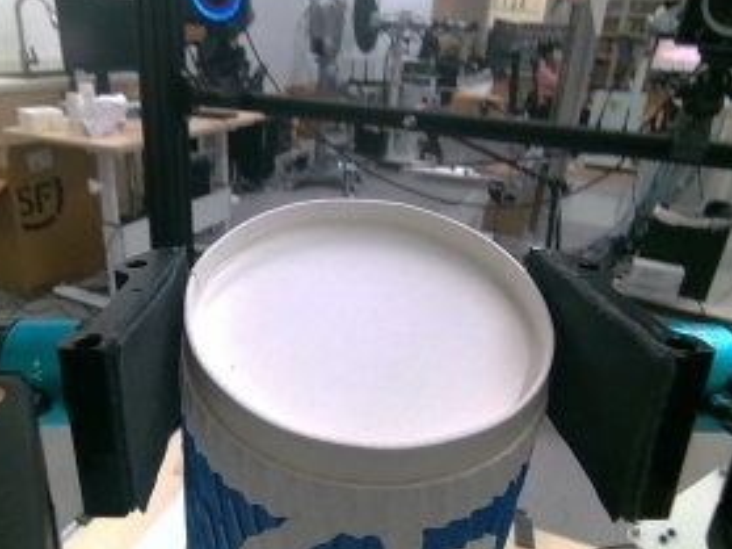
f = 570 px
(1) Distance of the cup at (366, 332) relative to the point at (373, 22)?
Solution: 4582 mm
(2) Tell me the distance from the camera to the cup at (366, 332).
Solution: 92 mm
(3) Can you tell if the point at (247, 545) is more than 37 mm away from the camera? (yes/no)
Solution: yes
